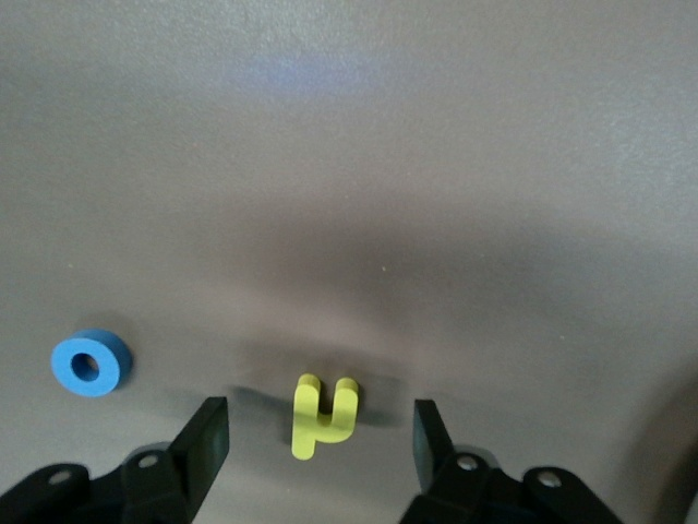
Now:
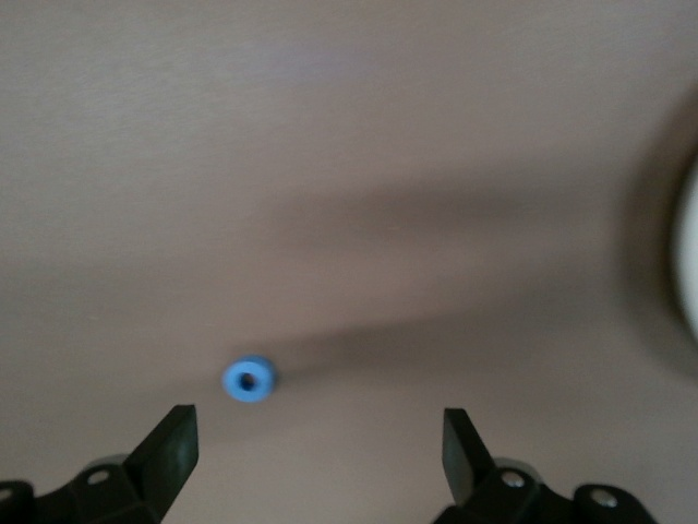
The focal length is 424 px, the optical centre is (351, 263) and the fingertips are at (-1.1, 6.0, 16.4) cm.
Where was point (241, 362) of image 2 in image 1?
[86, 339]
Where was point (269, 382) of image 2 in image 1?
[114, 375]
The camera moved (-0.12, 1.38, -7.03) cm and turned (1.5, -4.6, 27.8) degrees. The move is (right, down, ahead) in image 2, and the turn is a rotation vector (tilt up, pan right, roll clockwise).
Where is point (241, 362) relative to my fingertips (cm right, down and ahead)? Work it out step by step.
Match in image 1: (86, 339)
Lens distortion: small
Without the rotation = (86, 339) rotated by (-1.5, 4.6, -27.8) degrees = (193, 450)
Disparity in y = 450 - 362 = 88 px
Pixels from centre = 450 - 263 = 187 px
Depth = (focal length × move down - pixels from centre × move ahead) / disparity = (424 × 1.38 - 187 × (-7.03)) / 88 = (585.12 - (-1314.61)) / 88 = 1899.73 / 88 = 21.6 cm
Right of the camera = (x - centre x) × depth / focal length = (241 - 351) × 21.6 / 424 = -5.6 cm
Down from the camera = (y - centre y) × depth / focal length = (362 - 263) × 21.6 / 424 = 5.0 cm
Offset = (right, down, depth) - fingertips = (-5.6, 5.0, 21.6) - (-1.1, 6.0, 16.4) = (-4.5, -1.0, 5.2) cm
If I closed now, would that point be between the fingertips? no
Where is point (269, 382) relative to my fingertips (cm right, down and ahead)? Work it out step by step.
Match in image 1: (114, 375)
Lens distortion: small
Without the rotation = (114, 375) rotated by (-1.5, 4.6, -27.8) degrees = (232, 470)
Disparity in y = 470 - 382 = 88 px
Pixels from centre = 470 - 263 = 207 px
Depth = (focal length × move down - pixels from centre × move ahead) / disparity = (424 × 1.38 - 207 × (-7.03)) / 88 = (585.12 - (-1455.21)) / 88 = 2040.33 / 88 = 23.2 cm
Right of the camera = (x - centre x) × depth / focal length = (269 - 351) × 23.2 / 424 = -4.5 cm
Down from the camera = (y - centre y) × depth / focal length = (382 - 263) × 23.2 / 424 = 6.5 cm
Offset = (right, down, depth) - fingertips = (-4.5, 6.5, 23.2) - (-1.1, 6.0, 16.4) = (-3.4, 0.5, 6.8) cm
If I closed now, would that point be between the fingertips? no
